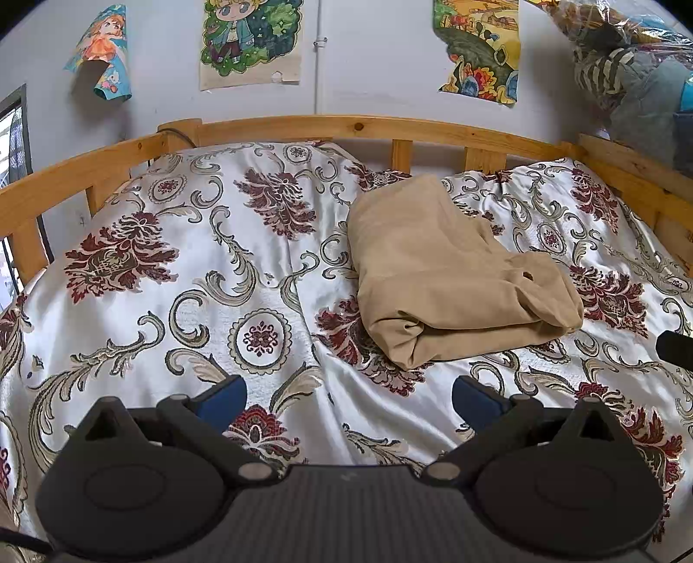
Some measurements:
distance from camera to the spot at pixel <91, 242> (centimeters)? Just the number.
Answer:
30.8
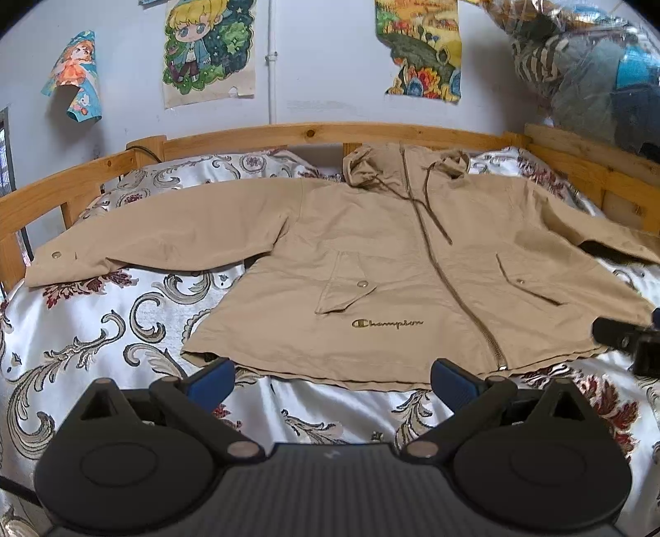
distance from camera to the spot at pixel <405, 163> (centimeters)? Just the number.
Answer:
62.9
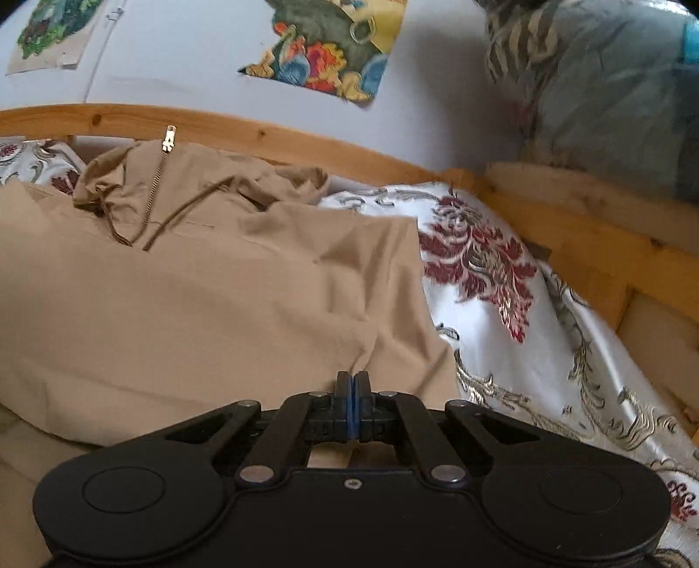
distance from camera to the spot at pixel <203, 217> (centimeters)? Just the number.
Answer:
29.2
